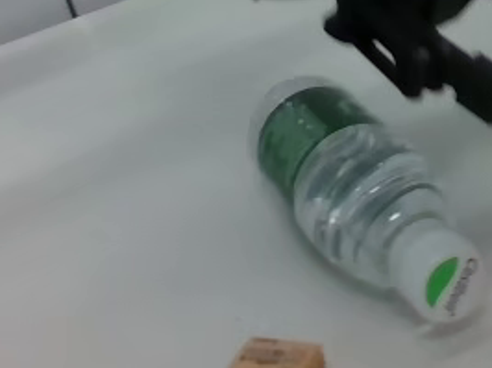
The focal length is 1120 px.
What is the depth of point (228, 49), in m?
0.781
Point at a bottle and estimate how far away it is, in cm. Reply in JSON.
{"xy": [363, 196], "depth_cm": 46.1}
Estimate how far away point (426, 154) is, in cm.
58.2
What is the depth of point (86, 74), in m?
0.799
